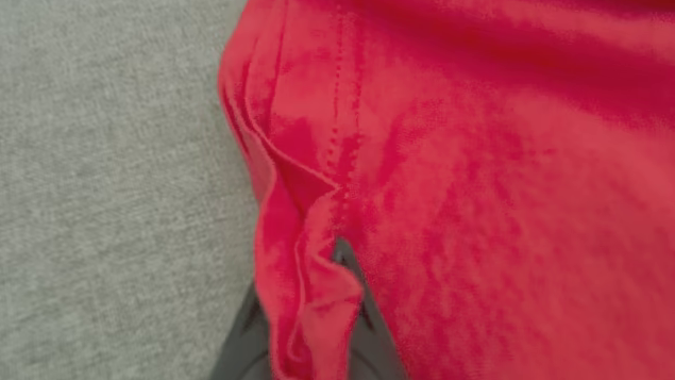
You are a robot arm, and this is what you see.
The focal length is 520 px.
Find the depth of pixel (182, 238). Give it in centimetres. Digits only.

9.6

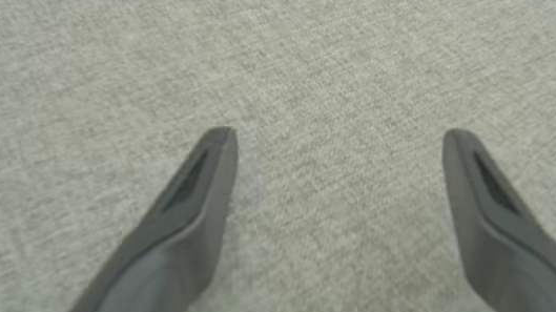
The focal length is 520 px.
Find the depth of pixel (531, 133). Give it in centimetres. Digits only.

12.7

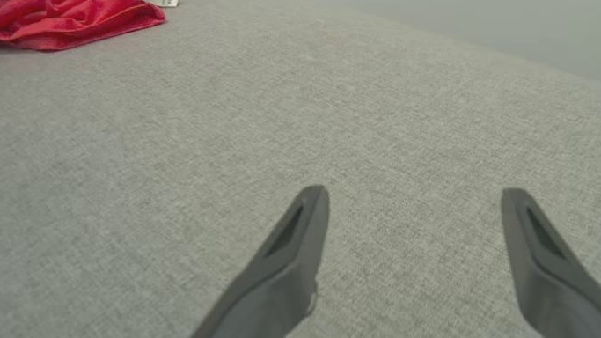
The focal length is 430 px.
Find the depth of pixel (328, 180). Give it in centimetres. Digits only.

19.1

